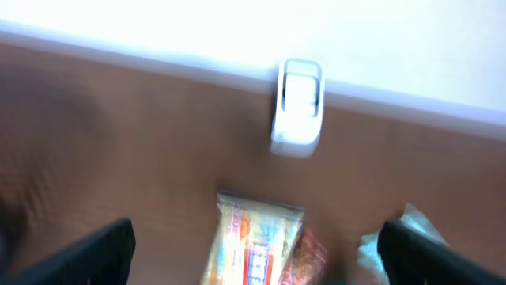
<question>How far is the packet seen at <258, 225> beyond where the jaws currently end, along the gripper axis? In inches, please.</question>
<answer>~8.7 in</answer>
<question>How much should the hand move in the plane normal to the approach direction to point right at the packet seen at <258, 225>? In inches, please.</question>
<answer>right by 0.2 in, down by 8.2 in</answer>
